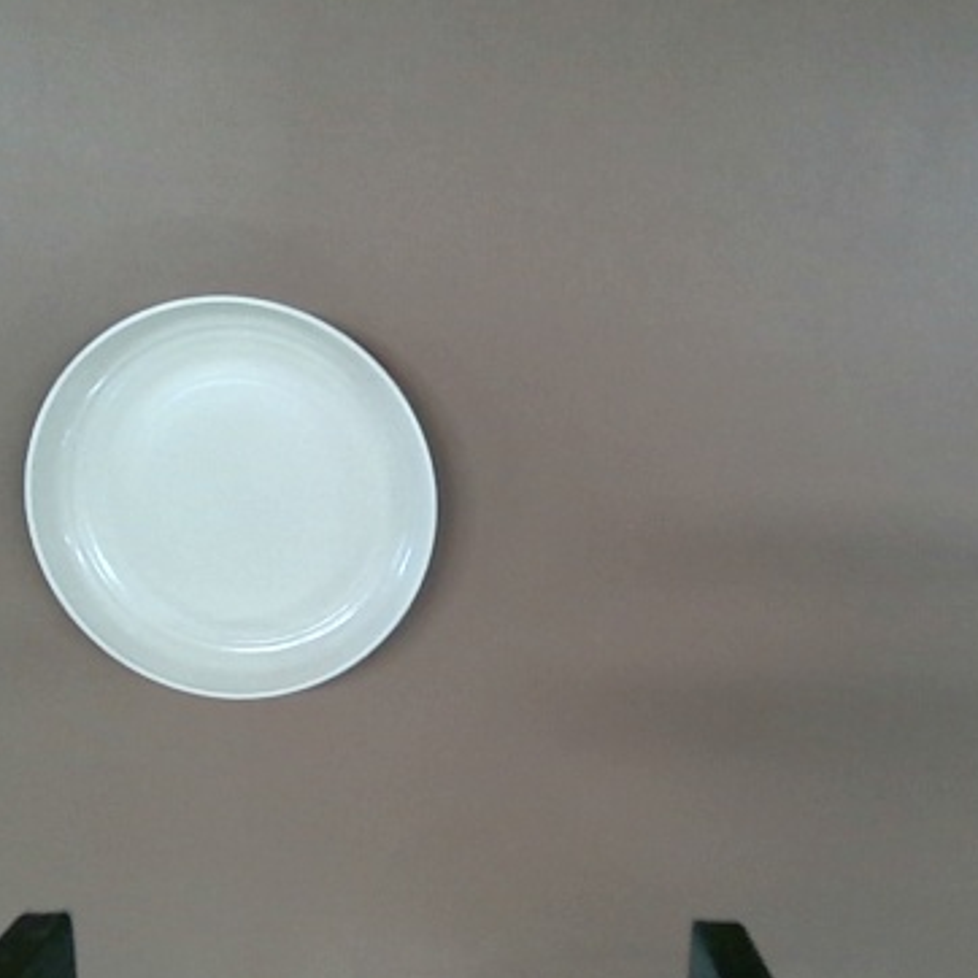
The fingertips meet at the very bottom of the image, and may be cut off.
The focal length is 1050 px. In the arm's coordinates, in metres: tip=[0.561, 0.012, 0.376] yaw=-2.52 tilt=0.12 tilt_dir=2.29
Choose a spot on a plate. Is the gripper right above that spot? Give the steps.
Plate: pixel (228, 463)
Spot straight below the gripper: (422, 516)
Error right in the picture ≈ -0.097 m
Error up in the picture ≈ 0.025 m
Picture right, in the arm's axes = (cos(yaw), sin(yaw)) = (cos(-2.52), sin(-2.52)) = (-0.813, -0.582)
Picture up, in the arm's axes = (-sin(yaw), cos(yaw)) = (0.582, -0.813)
Move = error right × picture right + error up × picture up = -0.097 × (-0.813, -0.582) + 0.025 × (0.582, -0.813) = (0.093, 0.036) m
Goal = tip + move = (0.561, 0.012) + (0.093, 0.036) = (0.654, 0.048) m
Length of the move = √(0.093² + 0.036²) = 0.100 m
Lined up (within 0.02 m)? 0.100 ≥ 0.02, so no
